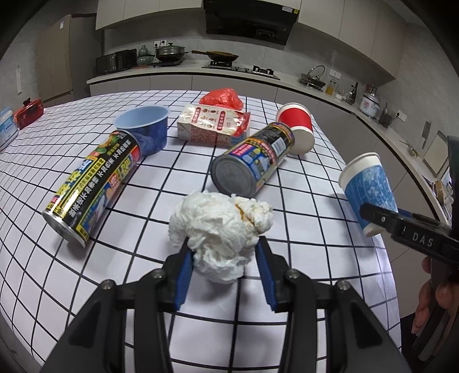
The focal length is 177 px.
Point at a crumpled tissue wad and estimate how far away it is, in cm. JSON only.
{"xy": [221, 232], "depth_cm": 9.7}
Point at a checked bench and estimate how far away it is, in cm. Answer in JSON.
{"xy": [301, 201], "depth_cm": 20.0}
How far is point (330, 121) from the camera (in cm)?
142.0
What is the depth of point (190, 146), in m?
0.249
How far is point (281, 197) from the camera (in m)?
0.200
